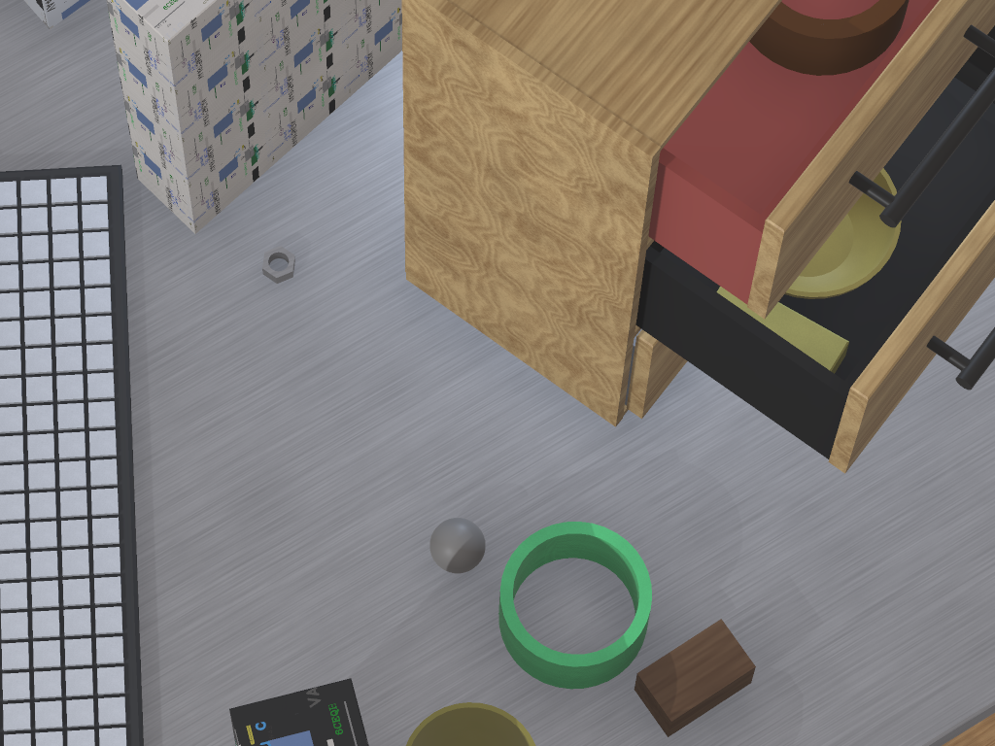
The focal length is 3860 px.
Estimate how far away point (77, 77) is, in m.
2.482
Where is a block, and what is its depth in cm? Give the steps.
Pixel: (694, 677)
Opposite edges: (647, 708), (741, 647)
Apparent size = sqrt((741 - 647)^2 + (708 - 647)^2) = 112 px
True size: about 6.7 cm
Depth = focal length * true size / apparent size = 3860 * 6.7 / 112 = 230.9 cm
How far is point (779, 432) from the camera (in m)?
2.404
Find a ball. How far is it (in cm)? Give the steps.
Pixel: (457, 545)
Opposite edges: (429, 545), (485, 545)
Apparent size = 485 - 429 = 56 px
True size: about 3.4 cm
Depth = focal length * true size / apparent size = 3860 * 3.4 / 56 = 234.4 cm
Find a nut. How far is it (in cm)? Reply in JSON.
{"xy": [273, 255], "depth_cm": 243.3}
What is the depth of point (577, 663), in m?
2.299
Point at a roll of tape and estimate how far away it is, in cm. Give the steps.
Pixel: (585, 548)
Opposite edges: (575, 522), (575, 688)
Apparent size = 688 - 522 = 166 px
True size: about 10.0 cm
Depth = focal length * true size / apparent size = 3860 * 10.0 / 166 = 232.5 cm
